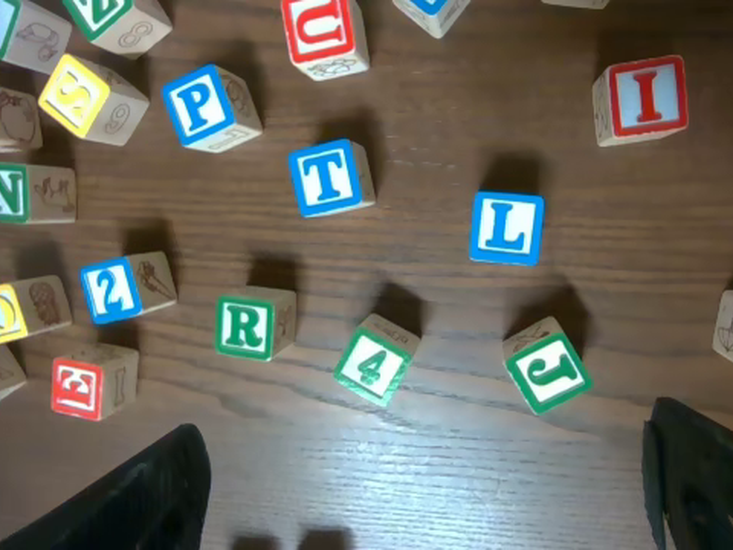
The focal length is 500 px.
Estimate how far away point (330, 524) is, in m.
0.28
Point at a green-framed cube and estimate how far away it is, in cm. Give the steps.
Location: (255, 310)
Edge pixels: (217, 321), (294, 326)
Size in the image = sqrt((294 - 217)^2 + (326 - 321)^2) = 77 px
Real size: about 3.8 cm
Depth = focal length * real size / size in the image = 500 * 3.8 / 77 = 24.7 cm
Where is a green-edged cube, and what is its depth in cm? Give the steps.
Location: (544, 364)
Edge pixels: (514, 382), (573, 350)
Size in the image = sqrt((573 - 514)^2 + (382 - 350)^2) = 67 px
Real size: about 3.0 cm
Depth = focal length * real size / size in the image = 500 * 3.0 / 67 = 22.4 cm
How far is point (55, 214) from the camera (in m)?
0.27
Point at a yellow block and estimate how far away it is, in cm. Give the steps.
Location: (75, 92)
Edge pixels: (59, 121), (89, 70)
Size in the image = sqrt((89 - 59)^2 + (121 - 70)^2) = 59 px
Real size: about 3.0 cm
Depth = focal length * real size / size in the image = 500 * 3.0 / 59 = 25.4 cm
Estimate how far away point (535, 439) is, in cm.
25.8
